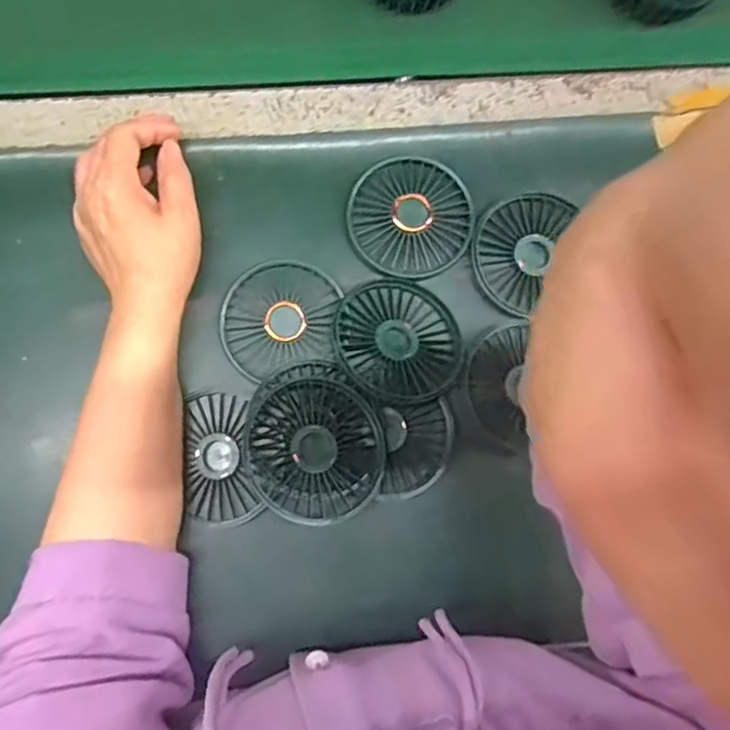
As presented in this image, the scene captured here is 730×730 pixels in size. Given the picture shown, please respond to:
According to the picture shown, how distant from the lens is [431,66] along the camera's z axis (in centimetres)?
61.7

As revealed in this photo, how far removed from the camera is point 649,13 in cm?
48.3

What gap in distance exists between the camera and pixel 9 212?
1.386ft

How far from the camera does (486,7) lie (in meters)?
0.56

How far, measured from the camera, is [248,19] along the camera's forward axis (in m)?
0.69

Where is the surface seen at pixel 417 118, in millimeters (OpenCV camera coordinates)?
(35, -176, 460)

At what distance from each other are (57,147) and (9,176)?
3.9 centimetres

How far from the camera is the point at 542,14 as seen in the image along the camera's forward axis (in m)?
0.55

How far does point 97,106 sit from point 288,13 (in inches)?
13.09

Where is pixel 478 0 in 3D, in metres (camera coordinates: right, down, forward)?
(0.095, -0.315, 0.557)

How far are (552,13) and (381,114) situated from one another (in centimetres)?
20.0

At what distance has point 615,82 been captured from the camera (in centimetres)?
47.8

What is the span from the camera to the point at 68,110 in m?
0.43

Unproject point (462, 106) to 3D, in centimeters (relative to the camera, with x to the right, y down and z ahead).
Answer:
(6.8, -18.7, 46.8)

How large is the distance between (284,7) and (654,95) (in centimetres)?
39.9

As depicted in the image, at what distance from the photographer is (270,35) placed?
0.70 m

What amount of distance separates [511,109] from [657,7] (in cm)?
12.6
